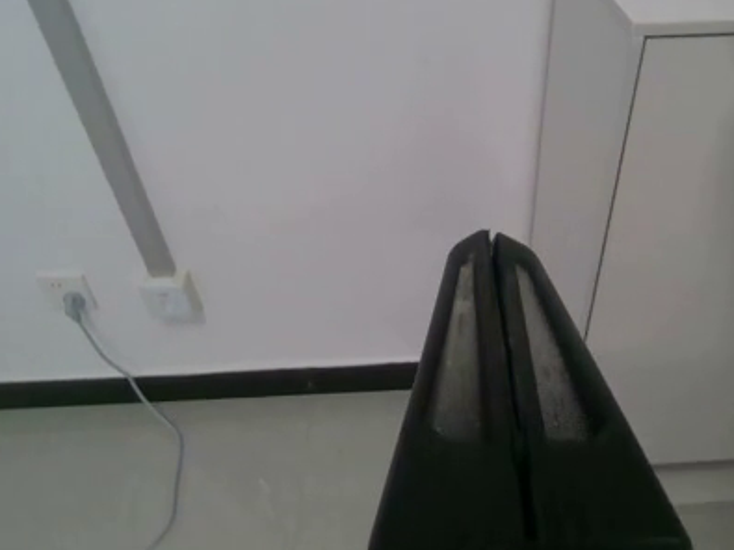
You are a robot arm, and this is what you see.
<question>Depth to the spot at (677,407), please. Use cm.</question>
<answer>That's 68.6cm.</answer>
<question>What's the camera's distance to the spot at (705,287) in cm?</question>
<answer>I'd say 54.8cm.</answer>
<question>Is it more than 100cm from the camera to the spot at (519,80)?</question>
<answer>no</answer>
